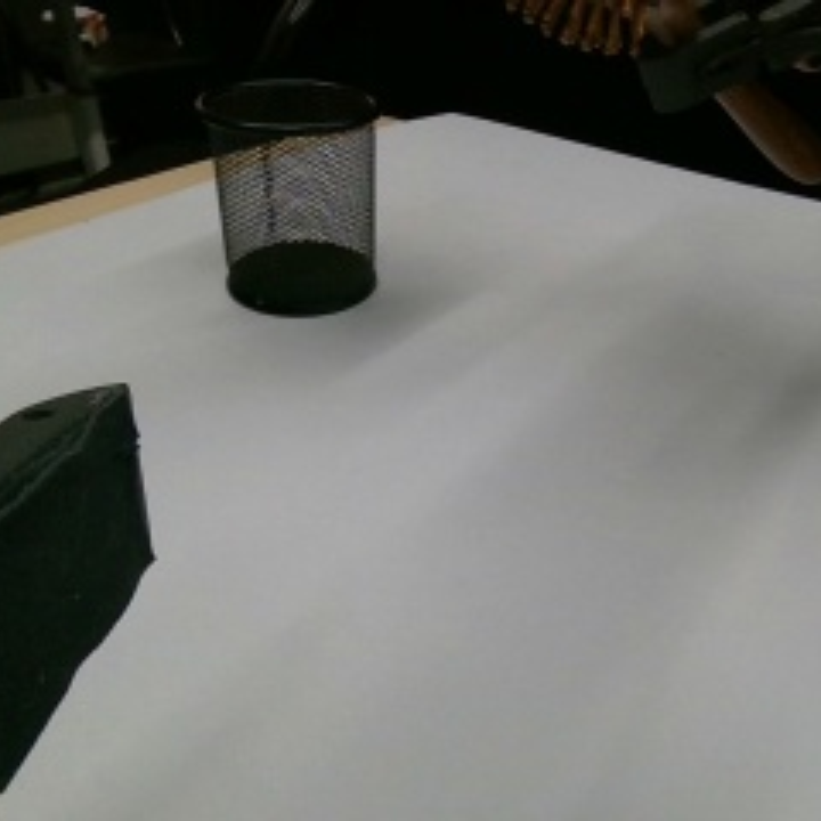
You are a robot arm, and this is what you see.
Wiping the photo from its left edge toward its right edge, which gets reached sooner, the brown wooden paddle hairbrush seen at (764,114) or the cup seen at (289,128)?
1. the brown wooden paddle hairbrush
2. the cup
2. the cup
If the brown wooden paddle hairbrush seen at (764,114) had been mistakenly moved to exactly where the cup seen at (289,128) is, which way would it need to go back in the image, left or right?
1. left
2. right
2. right
